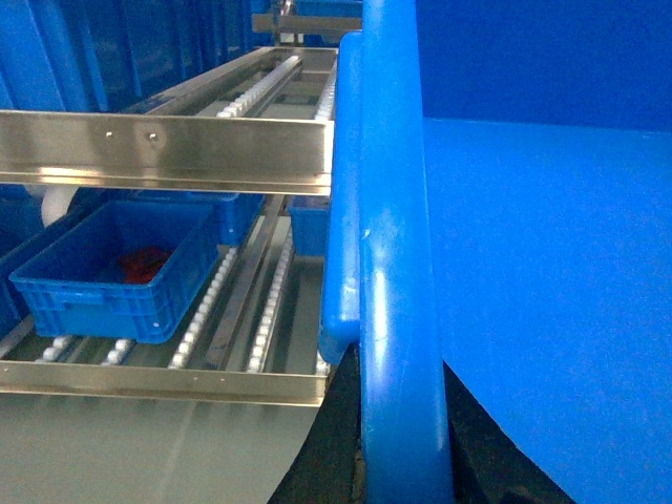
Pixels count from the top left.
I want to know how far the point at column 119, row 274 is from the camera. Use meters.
About 1.254 m.

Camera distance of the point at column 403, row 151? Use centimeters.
About 9.5 cm.

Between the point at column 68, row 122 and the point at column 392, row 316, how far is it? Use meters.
About 0.554 m.

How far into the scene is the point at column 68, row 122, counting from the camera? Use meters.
About 0.491 m.

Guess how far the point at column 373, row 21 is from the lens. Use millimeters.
About 119 mm.

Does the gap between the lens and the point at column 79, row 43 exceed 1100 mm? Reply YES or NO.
NO.

